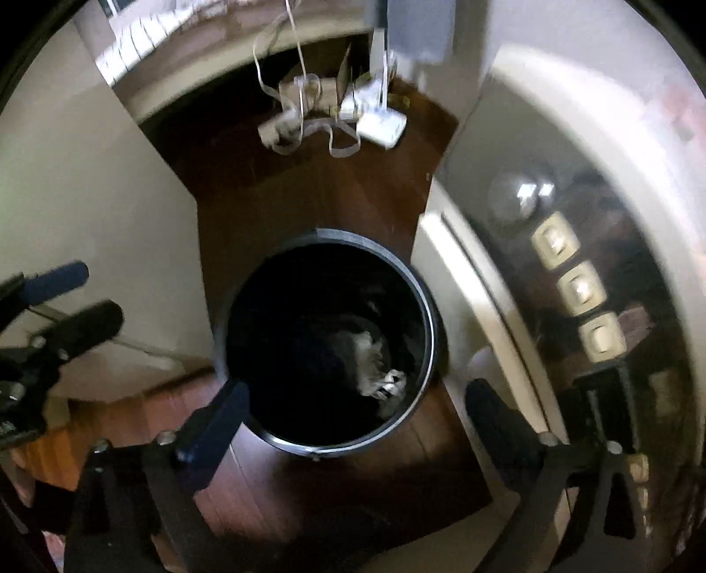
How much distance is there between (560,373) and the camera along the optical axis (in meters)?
0.145

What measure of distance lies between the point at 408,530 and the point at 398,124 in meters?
0.971

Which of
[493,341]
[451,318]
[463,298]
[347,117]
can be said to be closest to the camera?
[493,341]

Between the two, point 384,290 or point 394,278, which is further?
point 384,290

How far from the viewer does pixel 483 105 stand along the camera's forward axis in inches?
5.16

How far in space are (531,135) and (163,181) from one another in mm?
687

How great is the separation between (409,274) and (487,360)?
4.45 inches

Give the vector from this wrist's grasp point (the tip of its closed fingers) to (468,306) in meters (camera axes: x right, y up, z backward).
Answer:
(0.092, 0.034, -0.080)

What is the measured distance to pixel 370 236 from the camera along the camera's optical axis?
56.2 cm

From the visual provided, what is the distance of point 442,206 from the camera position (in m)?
0.220

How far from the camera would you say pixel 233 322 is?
0.286 meters

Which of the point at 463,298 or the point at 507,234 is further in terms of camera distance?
the point at 463,298

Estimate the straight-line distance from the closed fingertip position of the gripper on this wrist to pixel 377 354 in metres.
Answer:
0.331

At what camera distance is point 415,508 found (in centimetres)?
38.9

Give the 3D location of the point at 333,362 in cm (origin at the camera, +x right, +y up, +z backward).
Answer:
(-3.8, -10.1, -45.4)

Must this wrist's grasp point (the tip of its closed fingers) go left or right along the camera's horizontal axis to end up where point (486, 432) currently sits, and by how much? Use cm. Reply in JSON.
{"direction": "right", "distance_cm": 4.6}

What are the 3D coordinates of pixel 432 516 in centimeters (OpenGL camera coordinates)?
(14.6, -40.4, -37.9)

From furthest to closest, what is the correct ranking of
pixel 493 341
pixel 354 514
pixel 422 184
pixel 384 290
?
pixel 422 184, pixel 354 514, pixel 384 290, pixel 493 341

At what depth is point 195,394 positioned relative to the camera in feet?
1.598

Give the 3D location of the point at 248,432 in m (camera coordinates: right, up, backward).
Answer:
(-0.210, -0.253, -0.457)

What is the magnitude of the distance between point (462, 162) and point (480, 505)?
56.2cm

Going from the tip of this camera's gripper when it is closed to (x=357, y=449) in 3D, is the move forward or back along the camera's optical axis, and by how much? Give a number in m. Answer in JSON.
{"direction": "forward", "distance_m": 0.085}

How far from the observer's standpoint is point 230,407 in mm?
88

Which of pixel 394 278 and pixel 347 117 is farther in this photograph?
pixel 347 117

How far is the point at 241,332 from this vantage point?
11.89 inches

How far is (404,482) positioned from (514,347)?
36.8 cm

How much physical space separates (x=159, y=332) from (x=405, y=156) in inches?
26.78
